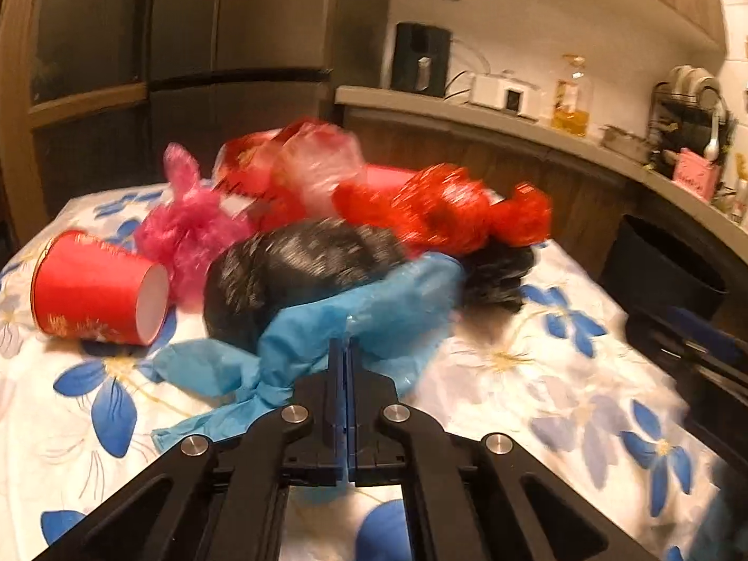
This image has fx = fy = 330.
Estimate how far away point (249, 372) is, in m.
0.134
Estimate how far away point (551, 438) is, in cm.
15.4
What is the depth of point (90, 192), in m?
0.919
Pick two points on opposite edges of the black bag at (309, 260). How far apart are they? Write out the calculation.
Real size: about 9.6 cm
Endpoints: (205, 322), (368, 226)
Size in the image = sqrt((368 - 205)^2 + (322 - 226)^2) = 189 px
